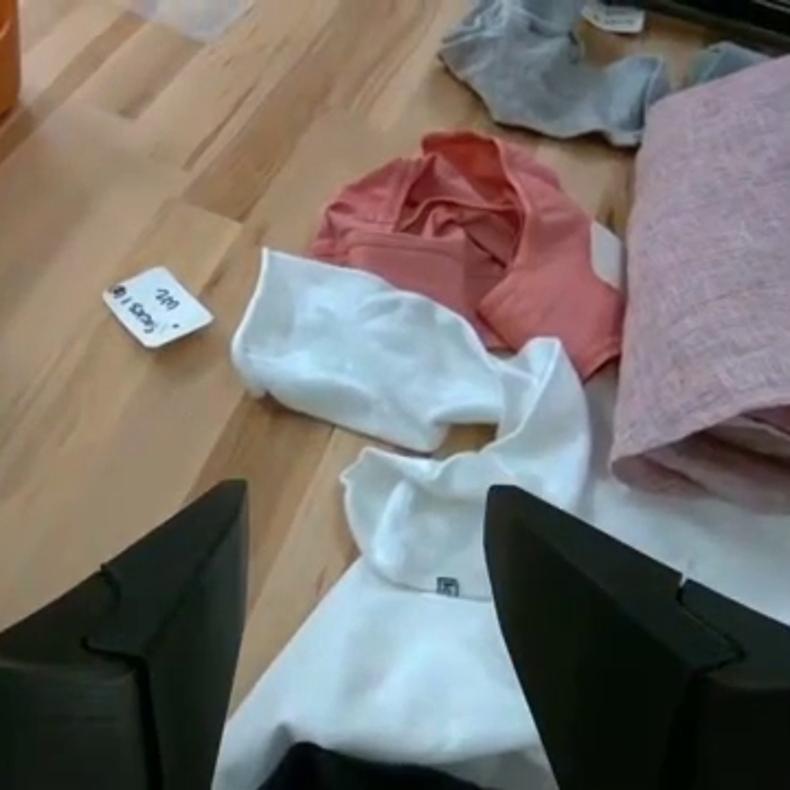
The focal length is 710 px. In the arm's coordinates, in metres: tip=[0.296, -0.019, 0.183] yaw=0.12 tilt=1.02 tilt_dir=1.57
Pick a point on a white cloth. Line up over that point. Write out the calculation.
White cloth: at (407, 374)
Spot straight below the gripper: (249, 747)
Error right in the picture ≈ 0.064 m
Error up in the picture ≈ 0.156 m
Picture right, in the arm's axes = (cos(yaw), sin(yaw)) = (cos(0.12), sin(0.12)) = (0.993, 0.120)
Picture up, in the arm's axes = (-sin(yaw), cos(yaw)) = (-0.120, 0.993)
Move = error right * picture right + error up * picture up = 0.064 * (0.993, 0.120) + 0.156 * (-0.120, 0.993) = (0.045, 0.163) m
Goal = tip + move = (0.296, -0.019) + (0.045, 0.163) = (0.341, 0.144) m
Length of the move = sqrt(0.045^2 + 0.163^2) = 0.169 m
Lined up before the move (within 0.02 m)? 0.169 >= 0.02, so no
